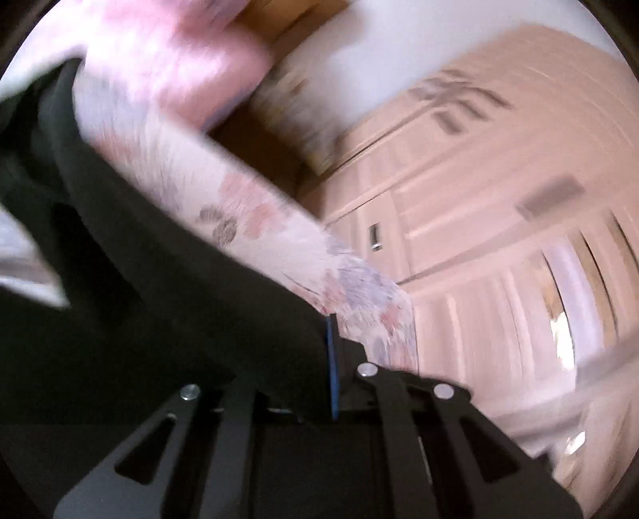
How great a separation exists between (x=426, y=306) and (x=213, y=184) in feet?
1.802

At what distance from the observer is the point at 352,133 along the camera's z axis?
1362 millimetres

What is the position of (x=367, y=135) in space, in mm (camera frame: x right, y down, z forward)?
(270, -707, 1217)

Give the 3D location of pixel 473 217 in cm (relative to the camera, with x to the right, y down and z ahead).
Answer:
(42.4, -12.5, 57.4)

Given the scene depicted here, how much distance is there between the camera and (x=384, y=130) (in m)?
1.110

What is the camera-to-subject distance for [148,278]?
7.8 centimetres

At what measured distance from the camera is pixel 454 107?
0.790 metres

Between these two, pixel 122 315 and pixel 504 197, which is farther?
pixel 504 197

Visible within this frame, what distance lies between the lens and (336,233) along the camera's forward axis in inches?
40.11

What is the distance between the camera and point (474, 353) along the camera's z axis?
1.416 ft

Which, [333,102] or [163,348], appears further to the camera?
[333,102]

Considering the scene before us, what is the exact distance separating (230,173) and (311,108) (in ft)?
3.660

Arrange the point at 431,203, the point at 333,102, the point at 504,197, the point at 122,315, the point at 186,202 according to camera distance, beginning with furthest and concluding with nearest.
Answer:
the point at 333,102 > the point at 431,203 > the point at 504,197 > the point at 186,202 > the point at 122,315

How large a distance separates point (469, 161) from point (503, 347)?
1.907 ft

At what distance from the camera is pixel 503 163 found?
541 millimetres

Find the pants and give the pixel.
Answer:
(140, 299)

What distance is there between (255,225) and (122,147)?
18.7cm

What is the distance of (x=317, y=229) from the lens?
0.377m
